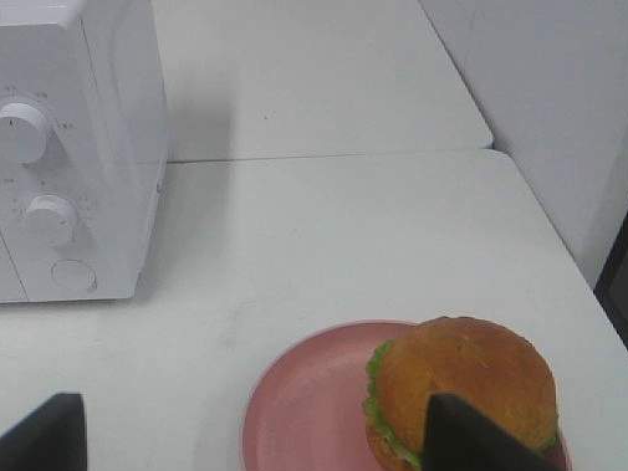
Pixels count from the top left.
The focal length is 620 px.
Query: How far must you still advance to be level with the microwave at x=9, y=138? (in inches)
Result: 12.9 inches
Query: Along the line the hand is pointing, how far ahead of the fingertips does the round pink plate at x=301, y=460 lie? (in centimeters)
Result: 25.1 centimeters
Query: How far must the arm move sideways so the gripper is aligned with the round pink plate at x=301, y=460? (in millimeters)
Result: right 36 millimeters
